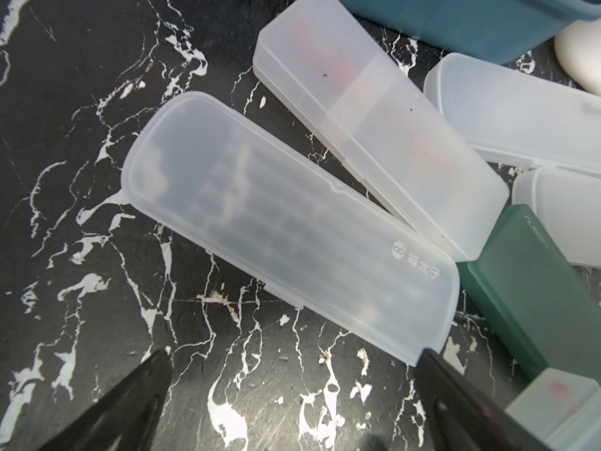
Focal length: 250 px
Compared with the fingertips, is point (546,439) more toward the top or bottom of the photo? bottom
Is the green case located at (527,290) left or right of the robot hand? right
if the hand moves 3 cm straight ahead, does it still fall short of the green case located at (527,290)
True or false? true
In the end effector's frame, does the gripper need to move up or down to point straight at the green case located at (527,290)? down
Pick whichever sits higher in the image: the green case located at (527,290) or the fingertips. the green case located at (527,290)
